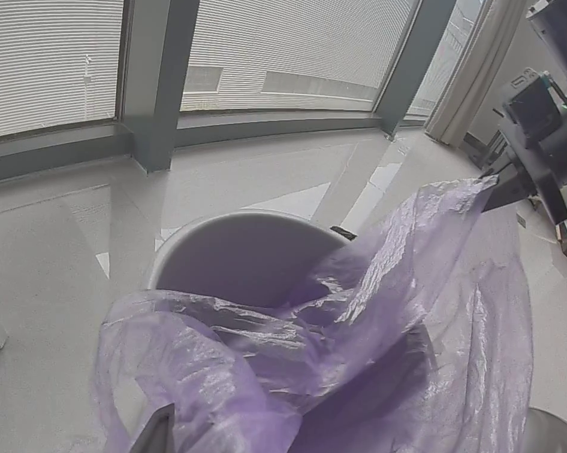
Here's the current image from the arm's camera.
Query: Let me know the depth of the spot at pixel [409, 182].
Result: Approx. 125.6 cm.
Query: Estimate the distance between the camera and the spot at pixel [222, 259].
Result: Approx. 27.3 cm.
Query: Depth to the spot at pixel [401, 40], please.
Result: Approx. 143.1 cm.
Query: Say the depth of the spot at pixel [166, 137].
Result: Approx. 62.6 cm.
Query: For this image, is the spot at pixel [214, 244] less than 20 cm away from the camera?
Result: No.
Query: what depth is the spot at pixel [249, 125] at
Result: Approx. 94.3 cm.
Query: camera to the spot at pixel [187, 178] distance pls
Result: Approx. 68.9 cm.
